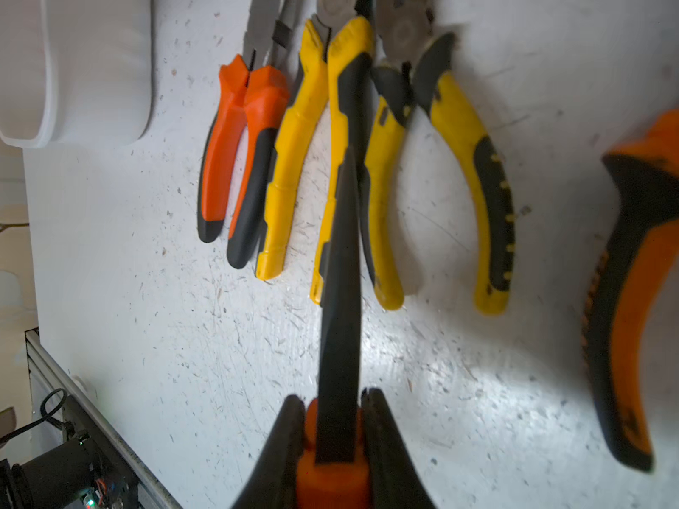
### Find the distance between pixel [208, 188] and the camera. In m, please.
The depth is 0.173 m.

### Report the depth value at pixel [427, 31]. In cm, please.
10.6 cm from the camera.

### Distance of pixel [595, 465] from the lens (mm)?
It's 106 mm away.

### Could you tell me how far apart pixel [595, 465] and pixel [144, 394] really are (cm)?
~33.8 cm

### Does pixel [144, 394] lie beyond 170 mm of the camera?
Yes

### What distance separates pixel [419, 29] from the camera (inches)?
Somewhere near 4.2 in.

